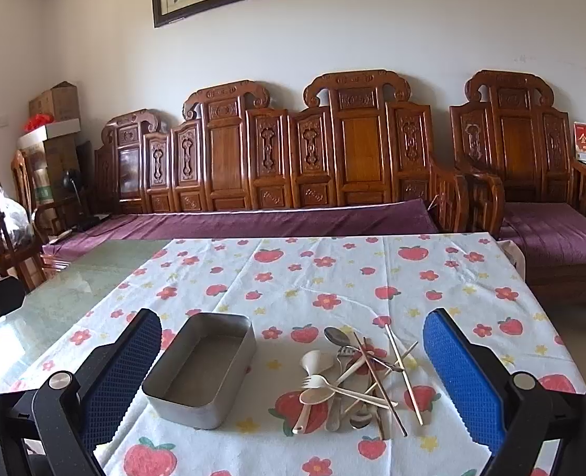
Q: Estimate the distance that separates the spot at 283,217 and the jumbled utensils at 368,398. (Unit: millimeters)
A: 1123 mm
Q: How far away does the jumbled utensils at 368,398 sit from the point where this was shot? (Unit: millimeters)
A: 402 mm
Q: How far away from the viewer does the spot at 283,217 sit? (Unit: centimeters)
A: 146.8 cm
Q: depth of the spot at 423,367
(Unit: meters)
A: 0.443 m
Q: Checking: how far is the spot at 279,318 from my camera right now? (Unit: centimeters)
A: 61.4 cm
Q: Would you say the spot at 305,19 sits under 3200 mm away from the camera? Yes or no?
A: yes
